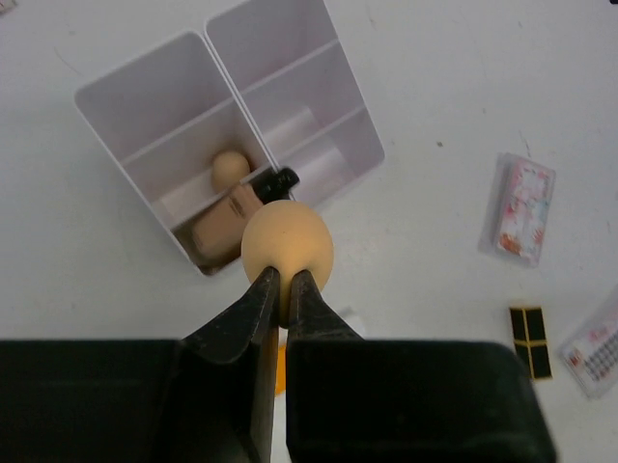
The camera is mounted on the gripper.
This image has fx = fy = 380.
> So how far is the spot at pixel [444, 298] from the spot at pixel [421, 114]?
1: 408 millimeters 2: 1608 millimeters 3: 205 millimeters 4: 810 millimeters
3
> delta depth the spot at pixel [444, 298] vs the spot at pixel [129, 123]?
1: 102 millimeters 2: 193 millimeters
1
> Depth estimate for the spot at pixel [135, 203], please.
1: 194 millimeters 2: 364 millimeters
2
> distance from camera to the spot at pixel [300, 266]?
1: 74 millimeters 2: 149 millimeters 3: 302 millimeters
2
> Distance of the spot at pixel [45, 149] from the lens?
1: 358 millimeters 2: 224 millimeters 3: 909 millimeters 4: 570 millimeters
1
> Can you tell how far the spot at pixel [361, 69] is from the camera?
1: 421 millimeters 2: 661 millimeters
1
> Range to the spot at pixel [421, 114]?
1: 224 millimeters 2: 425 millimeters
2
